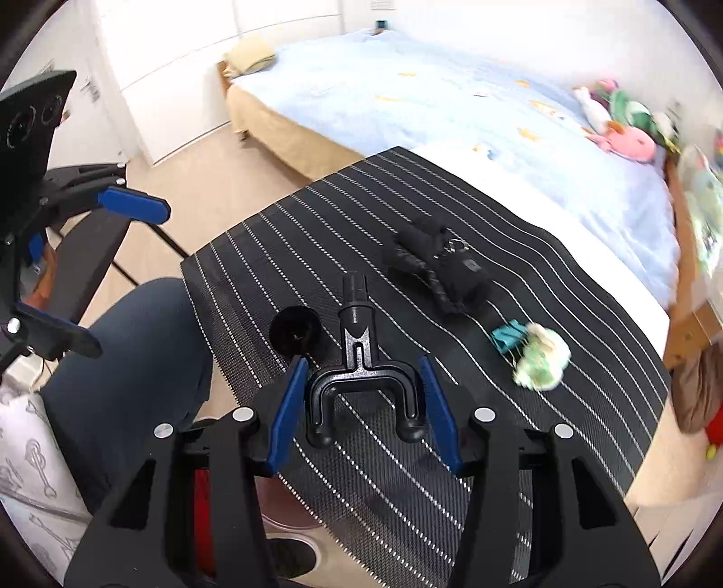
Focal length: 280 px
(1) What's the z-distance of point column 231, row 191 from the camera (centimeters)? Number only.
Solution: 111.4
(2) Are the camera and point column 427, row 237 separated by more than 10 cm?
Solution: Yes
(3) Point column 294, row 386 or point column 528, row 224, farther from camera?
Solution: point column 528, row 224
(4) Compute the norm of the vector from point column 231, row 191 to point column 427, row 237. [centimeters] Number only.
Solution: 120.7
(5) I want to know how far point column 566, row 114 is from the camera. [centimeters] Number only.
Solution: 66.9
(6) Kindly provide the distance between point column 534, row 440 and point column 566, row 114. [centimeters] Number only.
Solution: 119.3
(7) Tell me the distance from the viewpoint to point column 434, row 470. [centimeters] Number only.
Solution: 13.7
